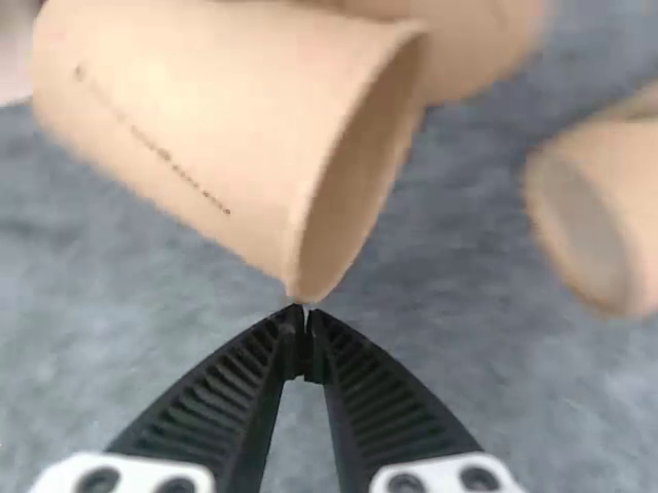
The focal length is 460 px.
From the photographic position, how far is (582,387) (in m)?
0.154

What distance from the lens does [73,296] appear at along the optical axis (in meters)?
0.153

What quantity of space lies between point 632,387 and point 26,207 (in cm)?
21.2

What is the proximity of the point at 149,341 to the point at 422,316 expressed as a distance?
0.090m

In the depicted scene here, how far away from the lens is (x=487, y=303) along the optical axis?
0.513 feet

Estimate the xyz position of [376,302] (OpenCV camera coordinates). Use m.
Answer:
(0.012, 0.019, 0.155)

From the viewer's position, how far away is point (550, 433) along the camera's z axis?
0.151m

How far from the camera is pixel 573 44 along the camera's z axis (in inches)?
6.74

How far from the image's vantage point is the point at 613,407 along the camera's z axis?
0.153m

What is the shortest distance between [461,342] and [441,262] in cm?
2.7

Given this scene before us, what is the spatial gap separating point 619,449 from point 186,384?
0.140m

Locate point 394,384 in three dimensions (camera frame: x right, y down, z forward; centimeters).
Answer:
(1.2, 3.0, 10.0)

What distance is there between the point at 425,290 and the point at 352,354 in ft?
0.174

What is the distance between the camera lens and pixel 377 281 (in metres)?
0.156

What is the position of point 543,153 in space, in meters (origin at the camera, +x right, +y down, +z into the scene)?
(0.060, -0.028, 0.137)

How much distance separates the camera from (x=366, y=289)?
0.156 meters

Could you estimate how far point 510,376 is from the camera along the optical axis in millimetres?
153

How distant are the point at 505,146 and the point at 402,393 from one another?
4.14 inches
